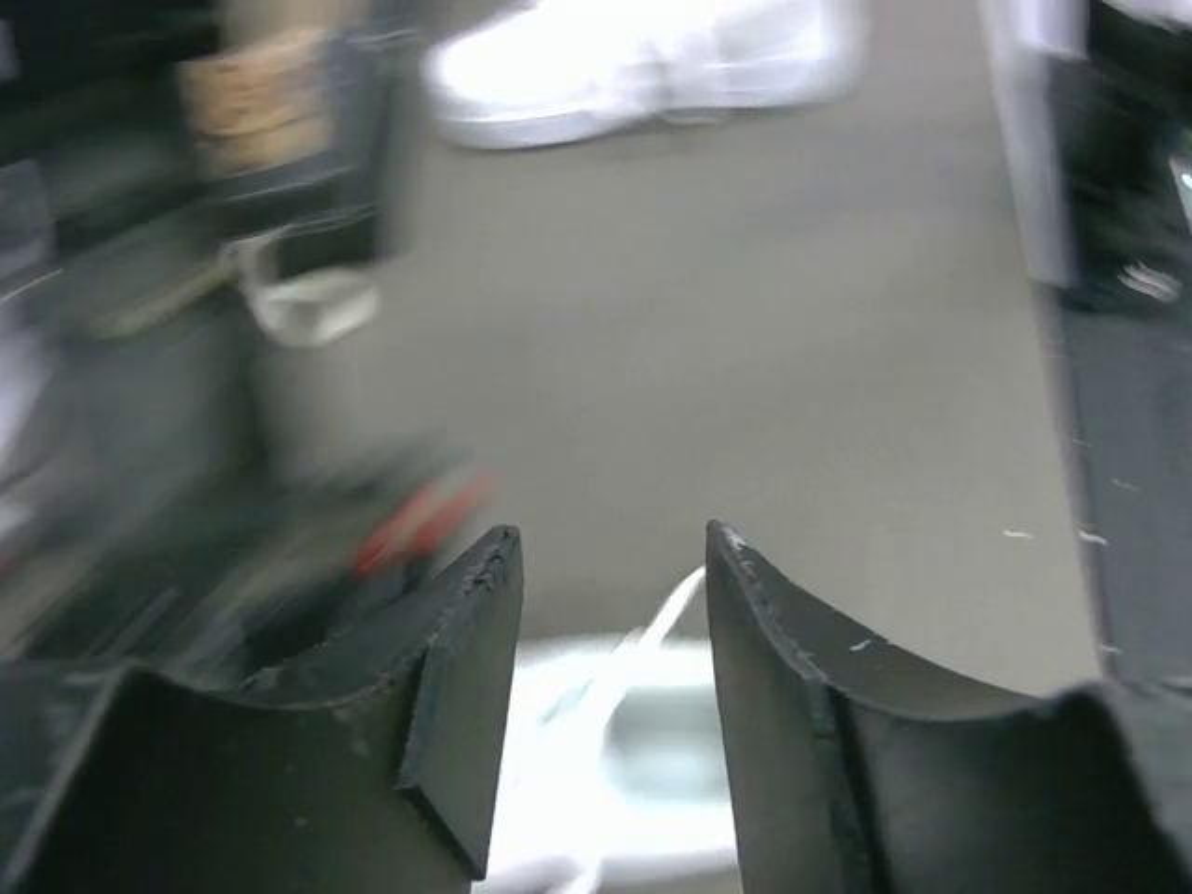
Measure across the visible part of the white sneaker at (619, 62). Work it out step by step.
Physical size ≈ 34.7 cm
Edges: (428, 86), (866, 32)
Size in pixels = √((866 - 428)² + (86 - 32)²) = 441 px
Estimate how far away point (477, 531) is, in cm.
43.2
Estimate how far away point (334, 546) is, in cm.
16.5
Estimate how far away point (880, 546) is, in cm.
38.2
